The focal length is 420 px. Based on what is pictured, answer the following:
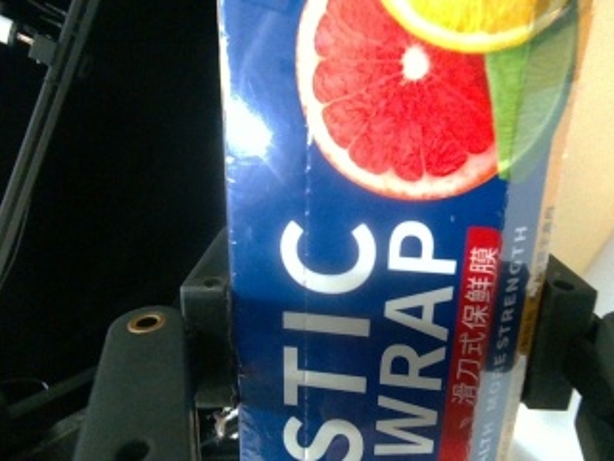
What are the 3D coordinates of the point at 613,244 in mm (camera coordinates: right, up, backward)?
(221, -10, -289)

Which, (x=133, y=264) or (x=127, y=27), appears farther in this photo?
(x=133, y=264)

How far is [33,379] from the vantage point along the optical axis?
37.44 inches

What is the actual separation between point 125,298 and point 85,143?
0.368 meters

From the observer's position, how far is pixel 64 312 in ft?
3.097

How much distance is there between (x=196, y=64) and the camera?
2.997ft

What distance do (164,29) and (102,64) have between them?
142 millimetres

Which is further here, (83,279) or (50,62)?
(83,279)

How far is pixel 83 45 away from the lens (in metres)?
0.783

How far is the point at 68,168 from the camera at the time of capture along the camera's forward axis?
33.42 inches

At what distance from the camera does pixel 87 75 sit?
80.5cm

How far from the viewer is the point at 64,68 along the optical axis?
77.7 centimetres

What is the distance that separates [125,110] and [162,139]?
91mm

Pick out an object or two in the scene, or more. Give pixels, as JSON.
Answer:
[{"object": "plastic wrap box", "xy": [380, 239]}]

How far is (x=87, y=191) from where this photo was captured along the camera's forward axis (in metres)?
0.882

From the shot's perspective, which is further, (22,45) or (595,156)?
(22,45)

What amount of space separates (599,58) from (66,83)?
850 millimetres

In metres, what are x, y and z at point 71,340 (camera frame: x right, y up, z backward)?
(-0.538, -0.253, -0.972)
